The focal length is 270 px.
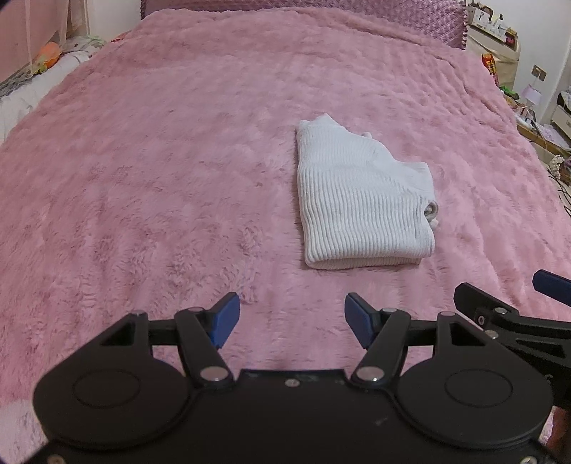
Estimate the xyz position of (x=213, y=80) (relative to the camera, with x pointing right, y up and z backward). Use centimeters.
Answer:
(-23.0, 44.0, -64.6)

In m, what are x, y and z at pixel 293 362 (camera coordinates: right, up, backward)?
(-0.001, -0.118, -0.228)

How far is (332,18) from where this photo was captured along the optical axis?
101.5 cm

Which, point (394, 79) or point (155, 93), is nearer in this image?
point (155, 93)

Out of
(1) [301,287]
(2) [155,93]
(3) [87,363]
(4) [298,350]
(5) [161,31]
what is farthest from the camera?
(5) [161,31]

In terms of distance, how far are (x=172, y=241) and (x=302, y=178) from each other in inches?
7.34

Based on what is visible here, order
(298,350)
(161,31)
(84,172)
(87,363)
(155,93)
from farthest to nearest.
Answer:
(161,31)
(155,93)
(84,172)
(298,350)
(87,363)

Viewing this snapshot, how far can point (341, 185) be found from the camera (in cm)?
33.3

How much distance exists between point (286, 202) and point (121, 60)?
38.85 inches

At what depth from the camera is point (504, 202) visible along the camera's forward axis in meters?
0.429

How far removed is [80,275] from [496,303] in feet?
1.266

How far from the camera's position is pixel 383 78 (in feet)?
2.688

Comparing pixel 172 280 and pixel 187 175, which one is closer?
pixel 172 280

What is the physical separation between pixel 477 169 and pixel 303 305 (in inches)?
20.37

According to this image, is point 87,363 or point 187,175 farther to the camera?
point 187,175

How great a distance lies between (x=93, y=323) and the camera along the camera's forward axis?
21.2 centimetres

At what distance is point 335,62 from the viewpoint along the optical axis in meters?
0.862

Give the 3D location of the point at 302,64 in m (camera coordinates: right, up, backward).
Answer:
(0.028, 0.599, -0.805)

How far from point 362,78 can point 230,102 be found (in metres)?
0.507

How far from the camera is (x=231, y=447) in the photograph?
0.038 meters

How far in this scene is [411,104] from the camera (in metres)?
0.682

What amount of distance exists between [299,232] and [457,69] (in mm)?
1213

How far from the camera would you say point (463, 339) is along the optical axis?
75 millimetres
